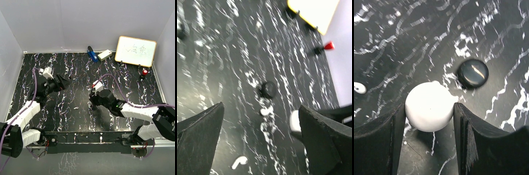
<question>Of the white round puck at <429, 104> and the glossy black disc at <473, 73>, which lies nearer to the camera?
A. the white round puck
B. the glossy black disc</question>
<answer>A. the white round puck</answer>
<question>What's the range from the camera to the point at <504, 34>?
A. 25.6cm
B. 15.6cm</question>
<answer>A. 25.6cm</answer>
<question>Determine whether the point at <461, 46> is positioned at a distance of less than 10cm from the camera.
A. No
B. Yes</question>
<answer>A. No</answer>
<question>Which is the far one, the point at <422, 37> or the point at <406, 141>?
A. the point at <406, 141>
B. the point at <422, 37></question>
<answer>B. the point at <422, 37></answer>
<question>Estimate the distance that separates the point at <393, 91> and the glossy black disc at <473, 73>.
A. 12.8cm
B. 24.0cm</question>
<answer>A. 12.8cm</answer>
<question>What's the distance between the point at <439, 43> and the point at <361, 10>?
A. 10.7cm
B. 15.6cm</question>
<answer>B. 15.6cm</answer>
